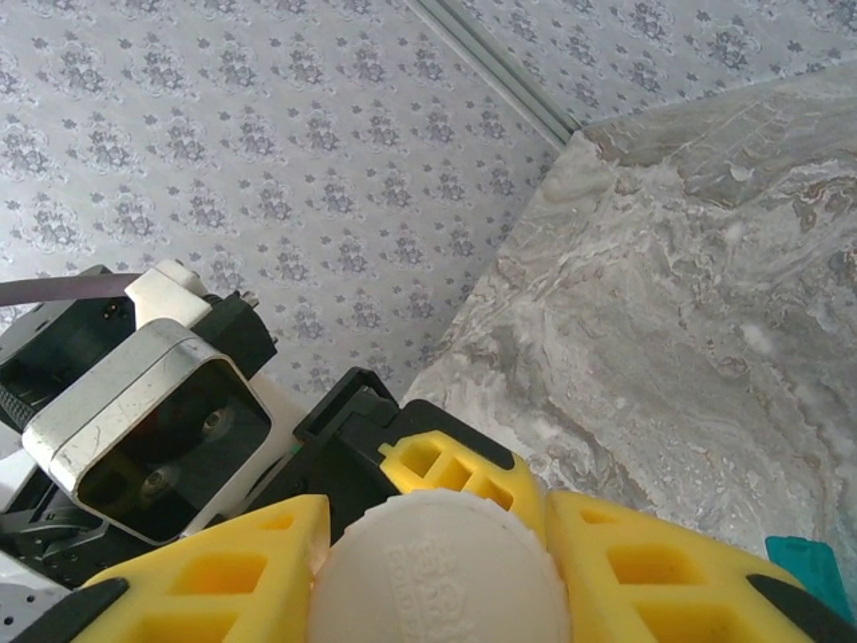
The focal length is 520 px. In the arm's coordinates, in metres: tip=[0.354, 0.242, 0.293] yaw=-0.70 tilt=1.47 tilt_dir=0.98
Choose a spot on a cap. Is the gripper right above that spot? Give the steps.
Cap: pixel (441, 568)
Spot straight below the gripper: (436, 520)
Offset right in the picture: about 0.006 m
Offset up in the picture: about -0.015 m
Picture right, in the arm's axes = (cos(yaw), sin(yaw)) = (cos(-0.70), sin(-0.70)) = (0.765, -0.644)
Picture up, in the arm's axes = (-sin(yaw), cos(yaw)) = (0.644, 0.765)
Move = offset right * picture right + offset up * picture up = 0.006 * (0.765, -0.644) + (-0.015) * (0.644, 0.765) = (-0.005, -0.015) m
Target = tip + move = (0.354, 0.242) + (-0.005, -0.015) = (0.349, 0.227) m
Length of the move = sqrt((-0.005)^2 + (-0.015)^2) = 0.016 m
Lined up (within 0.02 m)? 0.016 < 0.02, so yes
